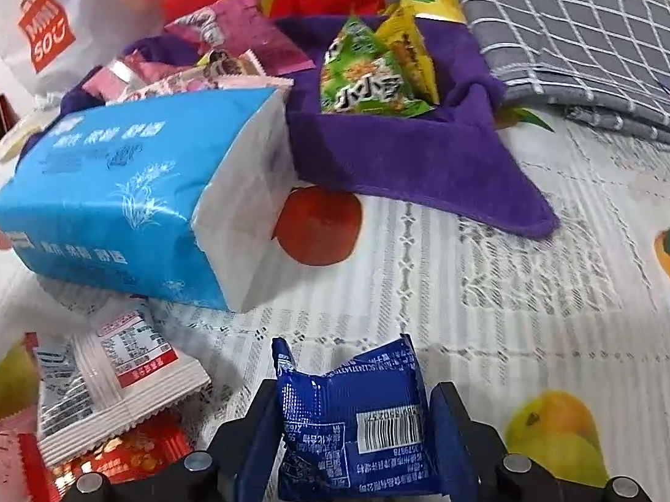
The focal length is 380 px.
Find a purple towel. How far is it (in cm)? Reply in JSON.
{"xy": [444, 158], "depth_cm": 16.4}
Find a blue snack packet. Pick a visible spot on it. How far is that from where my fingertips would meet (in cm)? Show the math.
Where the fingertips would meet: pixel (361, 398), depth ≈ 12.9 cm
Blue snack packet: pixel (358, 423), depth ≈ 10.4 cm
Forward = object depth − fingertip depth = 10.4 − 12.9 = -2.5 cm
Right of the fingertips ≈ -0.1 cm
Down from the fingertips ≈ 0.0 cm
Straight-line distance = √(forward² + right² + down²) = √((-2.5)² + (-0.1)² + 0.0²) = 2.5 cm
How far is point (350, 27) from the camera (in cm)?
17.8
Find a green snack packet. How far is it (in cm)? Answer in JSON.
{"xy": [362, 78], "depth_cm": 19.2}
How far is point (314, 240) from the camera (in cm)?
17.0
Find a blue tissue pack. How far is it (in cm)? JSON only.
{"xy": [161, 196], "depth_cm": 10.9}
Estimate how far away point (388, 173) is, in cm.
17.6
